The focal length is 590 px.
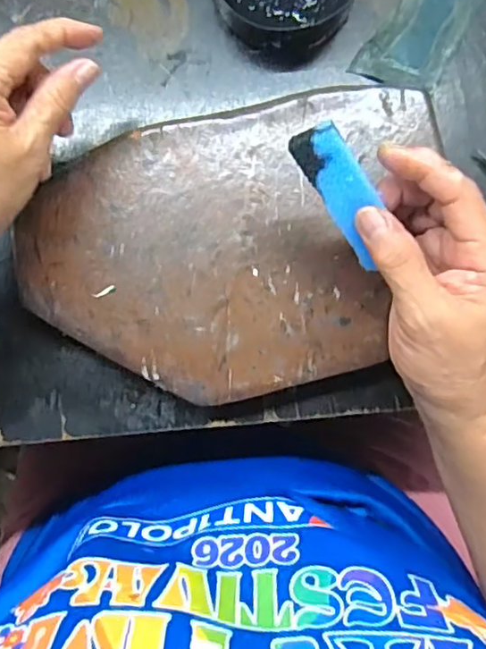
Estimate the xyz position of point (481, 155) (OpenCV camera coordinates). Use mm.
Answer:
(154, -110, 377)

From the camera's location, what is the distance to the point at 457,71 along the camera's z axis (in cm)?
37.8

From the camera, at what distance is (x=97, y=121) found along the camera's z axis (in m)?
0.374

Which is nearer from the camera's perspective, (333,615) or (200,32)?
(333,615)

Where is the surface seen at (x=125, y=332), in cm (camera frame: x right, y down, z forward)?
(-7.1, 0.3, 35.2)

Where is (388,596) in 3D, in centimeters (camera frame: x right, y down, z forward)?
(5.8, 10.7, 25.9)

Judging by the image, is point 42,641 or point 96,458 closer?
point 42,641

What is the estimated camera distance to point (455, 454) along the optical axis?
1.082 ft

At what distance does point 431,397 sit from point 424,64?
220mm

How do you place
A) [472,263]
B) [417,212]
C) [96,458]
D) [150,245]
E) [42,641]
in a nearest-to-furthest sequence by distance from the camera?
[42,641] → [472,263] → [417,212] → [150,245] → [96,458]

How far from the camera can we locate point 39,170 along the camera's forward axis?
0.966 feet

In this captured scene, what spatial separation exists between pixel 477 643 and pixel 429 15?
0.355 m

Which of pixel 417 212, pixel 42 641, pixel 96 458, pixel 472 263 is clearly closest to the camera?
pixel 42 641

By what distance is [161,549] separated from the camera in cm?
29.4

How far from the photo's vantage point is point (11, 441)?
1.209ft

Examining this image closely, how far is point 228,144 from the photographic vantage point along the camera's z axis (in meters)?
0.357

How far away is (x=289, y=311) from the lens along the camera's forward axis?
13.99 inches

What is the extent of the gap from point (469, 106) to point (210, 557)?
0.312 metres

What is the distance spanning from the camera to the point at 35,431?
36.8 cm

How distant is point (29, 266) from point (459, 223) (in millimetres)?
245

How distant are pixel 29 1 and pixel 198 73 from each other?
0.131 metres

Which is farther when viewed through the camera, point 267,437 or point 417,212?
point 267,437
